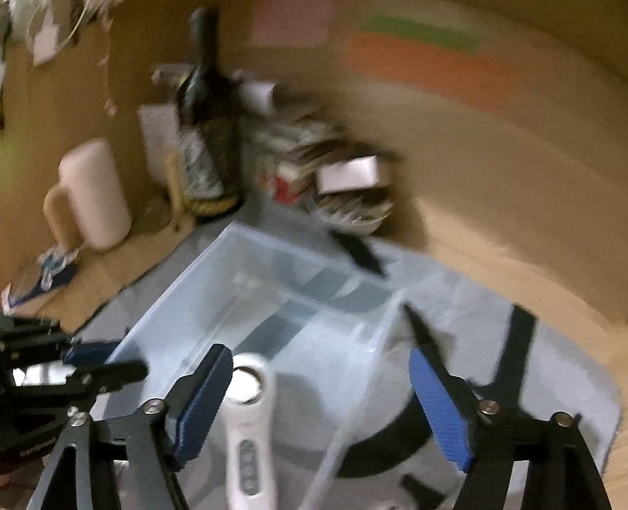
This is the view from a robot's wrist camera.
From where the camera is, is the spot at (282, 388) the more distant one compared to the spot at (450, 173)?
a. No
b. Yes
=> a.
From where the camera is, is the spot at (421, 119) the more distant one compared to the spot at (275, 453)?
a. No
b. Yes
=> b.
From where the camera is, is the spot at (296, 505) the more distant one compared to the spot at (239, 322)?
a. No
b. Yes
=> a.
What is the direct line distance between the spot at (421, 119) and the spot at (450, 173)?
a. 11 cm
b. 8 cm
=> b.
More than 40 cm between the camera and the spot at (154, 352)?
a. Yes
b. No
=> b.
Estimate, in the real 3D scene, the distance from the spot at (296, 505) to the spot at (154, 352).
a. 34 cm
b. 72 cm
c. 16 cm
=> c.
